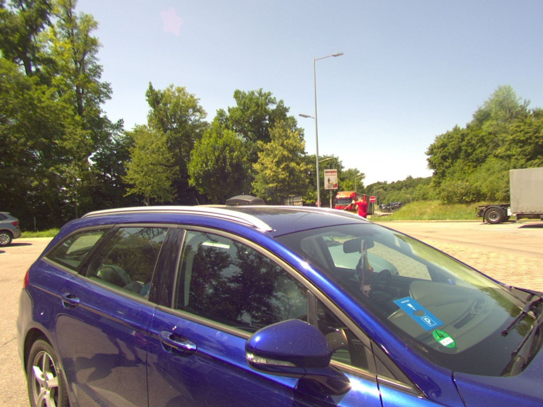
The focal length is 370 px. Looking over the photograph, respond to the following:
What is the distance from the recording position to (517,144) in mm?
38643

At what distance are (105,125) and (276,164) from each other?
2727 centimetres

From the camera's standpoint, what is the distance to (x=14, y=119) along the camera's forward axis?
25.1m

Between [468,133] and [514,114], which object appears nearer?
[514,114]

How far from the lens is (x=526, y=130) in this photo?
36.3m

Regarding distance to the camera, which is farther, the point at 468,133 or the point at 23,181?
the point at 468,133

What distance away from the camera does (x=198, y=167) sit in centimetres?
3451

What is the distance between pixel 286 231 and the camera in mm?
2576

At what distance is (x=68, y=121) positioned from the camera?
96.8ft

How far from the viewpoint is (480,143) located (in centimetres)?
4883

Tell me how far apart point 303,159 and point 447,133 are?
34.2 metres

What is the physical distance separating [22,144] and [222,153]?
1615 centimetres

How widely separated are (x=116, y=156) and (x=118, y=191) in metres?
3.52

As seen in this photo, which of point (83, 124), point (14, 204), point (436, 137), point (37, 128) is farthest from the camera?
point (436, 137)

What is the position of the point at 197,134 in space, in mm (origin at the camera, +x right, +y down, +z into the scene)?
(-10149, -9078, 50241)

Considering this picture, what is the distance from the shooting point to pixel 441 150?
47.7 metres

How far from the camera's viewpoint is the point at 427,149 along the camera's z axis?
5017 centimetres

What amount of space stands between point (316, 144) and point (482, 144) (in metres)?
32.3

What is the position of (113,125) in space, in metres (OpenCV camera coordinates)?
(-18.50, -8.82, 42.94)

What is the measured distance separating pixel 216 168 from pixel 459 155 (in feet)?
103

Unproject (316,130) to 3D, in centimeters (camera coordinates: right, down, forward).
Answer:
(324, -517, 2726)

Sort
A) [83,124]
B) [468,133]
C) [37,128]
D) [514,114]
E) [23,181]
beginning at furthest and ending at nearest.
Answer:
1. [468,133]
2. [514,114]
3. [83,124]
4. [37,128]
5. [23,181]

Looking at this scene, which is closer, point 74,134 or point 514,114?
point 74,134
